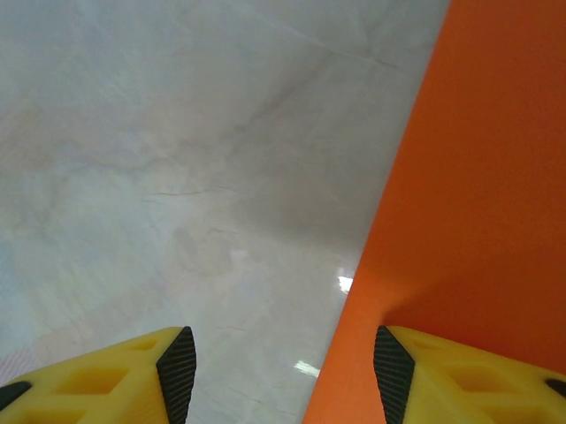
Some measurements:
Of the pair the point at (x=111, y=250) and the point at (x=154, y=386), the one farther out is the point at (x=111, y=250).
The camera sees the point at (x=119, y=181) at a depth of 15.2 cm.
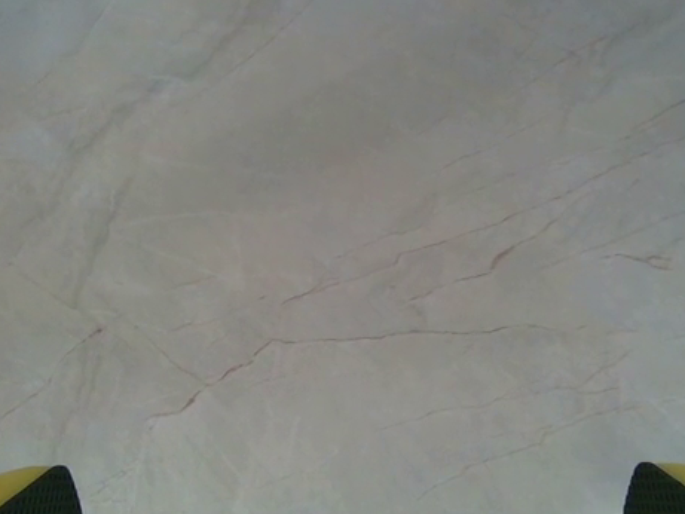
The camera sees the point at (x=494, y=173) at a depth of 21.3 cm.
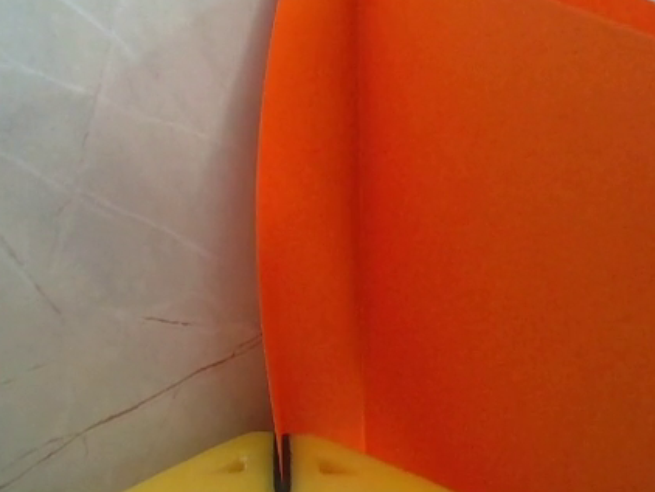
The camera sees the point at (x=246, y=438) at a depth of 8.7 cm.
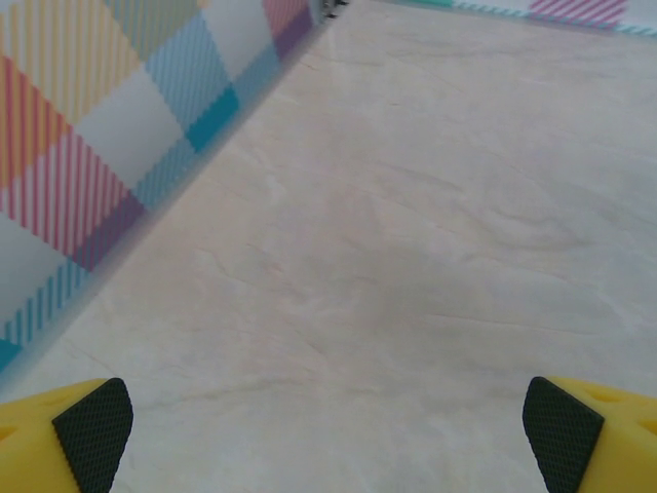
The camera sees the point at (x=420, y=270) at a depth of 29.8 cm.
